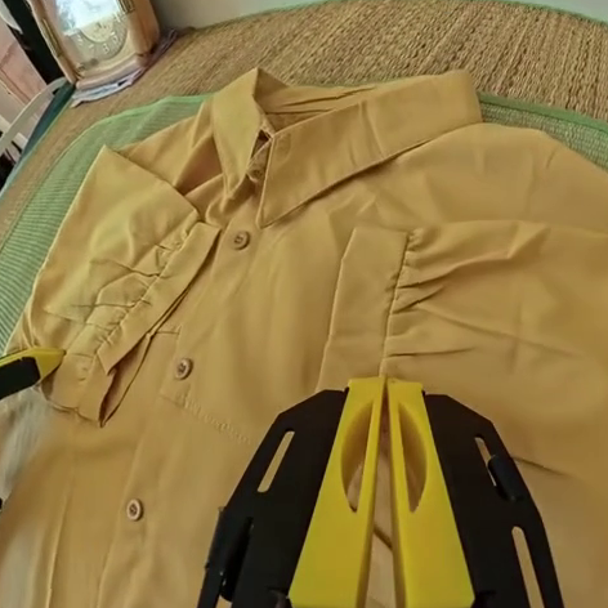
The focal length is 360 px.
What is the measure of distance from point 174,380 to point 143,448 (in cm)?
5.6

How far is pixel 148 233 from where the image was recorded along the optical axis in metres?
0.34

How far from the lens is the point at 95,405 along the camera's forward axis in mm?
288

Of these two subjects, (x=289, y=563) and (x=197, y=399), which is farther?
(x=197, y=399)

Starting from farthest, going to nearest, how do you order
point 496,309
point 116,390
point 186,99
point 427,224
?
point 186,99, point 116,390, point 427,224, point 496,309

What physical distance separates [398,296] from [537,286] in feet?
0.28

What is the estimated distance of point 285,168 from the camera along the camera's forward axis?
273 mm

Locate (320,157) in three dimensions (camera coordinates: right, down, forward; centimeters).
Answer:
(0.9, -11.1, 27.0)

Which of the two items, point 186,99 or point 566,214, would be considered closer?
point 566,214

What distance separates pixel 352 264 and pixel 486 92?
8.87 inches

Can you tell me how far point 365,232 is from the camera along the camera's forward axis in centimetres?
24.1

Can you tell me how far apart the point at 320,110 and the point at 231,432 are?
29.4 cm

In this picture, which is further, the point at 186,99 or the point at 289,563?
the point at 186,99

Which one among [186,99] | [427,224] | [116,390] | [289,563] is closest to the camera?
[289,563]

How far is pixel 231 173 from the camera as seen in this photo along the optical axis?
30.2 cm

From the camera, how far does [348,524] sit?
0.06 metres

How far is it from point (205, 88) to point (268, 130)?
289 mm

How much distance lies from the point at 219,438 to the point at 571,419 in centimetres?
21.1

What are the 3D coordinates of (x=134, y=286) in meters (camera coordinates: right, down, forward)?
(-0.155, -0.021, 0.321)

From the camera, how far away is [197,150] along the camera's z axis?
1.132 feet

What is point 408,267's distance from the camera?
0.22 m

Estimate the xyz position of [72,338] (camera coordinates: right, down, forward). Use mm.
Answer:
(-238, 22, 338)

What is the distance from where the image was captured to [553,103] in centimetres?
25.6
